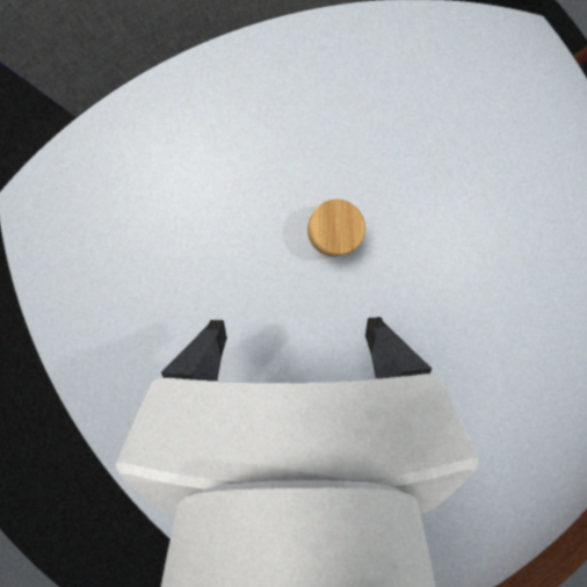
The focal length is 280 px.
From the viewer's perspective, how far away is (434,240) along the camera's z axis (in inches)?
7.85

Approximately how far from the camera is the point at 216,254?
0.634 feet

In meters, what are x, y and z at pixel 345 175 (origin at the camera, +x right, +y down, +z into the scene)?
(0.038, -0.086, 0.192)

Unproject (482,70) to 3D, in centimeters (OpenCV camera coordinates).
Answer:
(20.5, -23.6, 18.7)

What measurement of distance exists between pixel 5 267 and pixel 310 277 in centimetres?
175.4

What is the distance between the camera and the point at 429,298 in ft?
0.67

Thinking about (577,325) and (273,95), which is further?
(577,325)

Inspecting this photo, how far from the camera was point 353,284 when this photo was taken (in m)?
0.20

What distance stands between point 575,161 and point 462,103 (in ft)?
0.66

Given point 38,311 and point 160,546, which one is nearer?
point 38,311

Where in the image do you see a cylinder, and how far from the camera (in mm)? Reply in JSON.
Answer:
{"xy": [337, 227], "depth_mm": 175}

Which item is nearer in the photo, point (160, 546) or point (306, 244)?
point (306, 244)

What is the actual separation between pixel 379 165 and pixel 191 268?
0.16 metres

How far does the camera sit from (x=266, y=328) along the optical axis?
0.653 feet

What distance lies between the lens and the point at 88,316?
192mm

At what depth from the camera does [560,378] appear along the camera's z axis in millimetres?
221

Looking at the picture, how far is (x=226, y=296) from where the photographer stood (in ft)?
0.64

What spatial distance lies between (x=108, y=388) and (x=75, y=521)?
227.5cm
